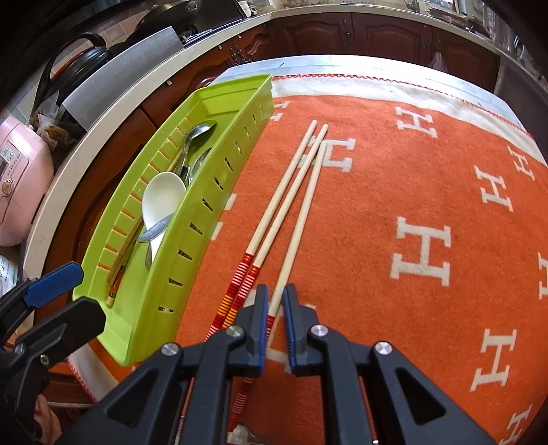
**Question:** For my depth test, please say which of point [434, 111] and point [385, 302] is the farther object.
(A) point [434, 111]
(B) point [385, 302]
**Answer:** (A)

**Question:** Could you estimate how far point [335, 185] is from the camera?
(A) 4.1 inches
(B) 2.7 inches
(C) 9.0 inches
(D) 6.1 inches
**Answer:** (D)

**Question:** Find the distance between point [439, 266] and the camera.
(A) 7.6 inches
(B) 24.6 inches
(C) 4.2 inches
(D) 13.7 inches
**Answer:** (C)

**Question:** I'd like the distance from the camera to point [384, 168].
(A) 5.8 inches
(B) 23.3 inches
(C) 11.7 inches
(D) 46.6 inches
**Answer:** (A)

